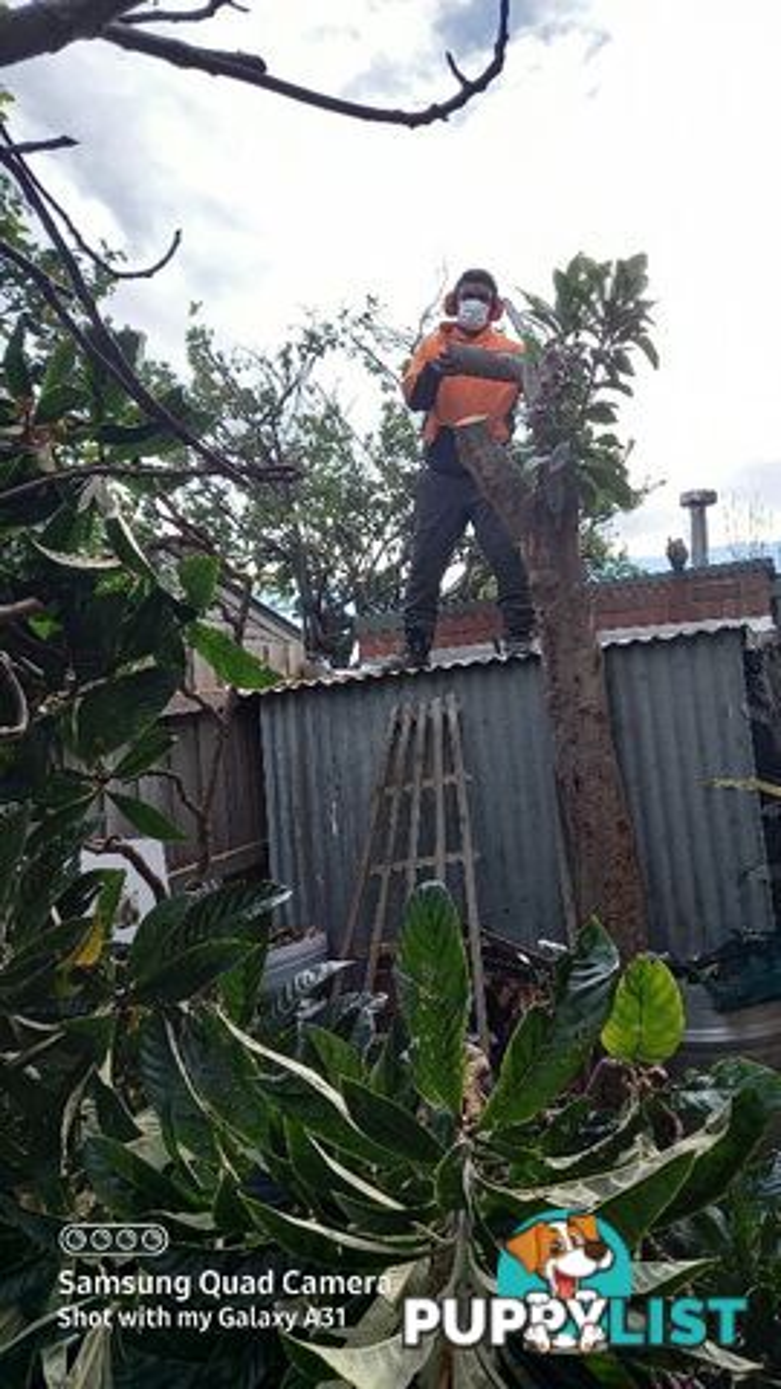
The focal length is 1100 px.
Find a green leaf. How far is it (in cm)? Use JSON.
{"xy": [435, 994], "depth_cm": 137.3}
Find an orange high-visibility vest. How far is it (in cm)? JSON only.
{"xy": [467, 386], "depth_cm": 485.6}
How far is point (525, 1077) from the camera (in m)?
1.369
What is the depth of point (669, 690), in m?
4.523
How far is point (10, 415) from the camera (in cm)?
169.9
